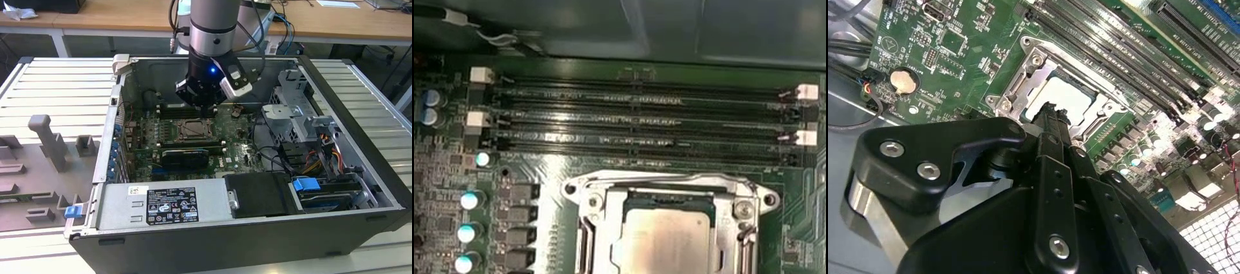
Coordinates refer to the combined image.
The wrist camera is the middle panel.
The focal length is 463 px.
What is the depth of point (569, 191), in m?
0.22
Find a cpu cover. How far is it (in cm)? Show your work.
Location: (660, 188)
Opposite edges: (576, 252), (757, 261)
Span in pixels = sqrt((757 - 576)^2 + (261 - 252)^2) = 181 px
Real span ≈ 8.3 cm
Depth = focal length * real span / span in pixels = 463 * 8.3 / 181 = 21.2 cm
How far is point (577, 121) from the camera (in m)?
0.22
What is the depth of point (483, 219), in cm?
21.6
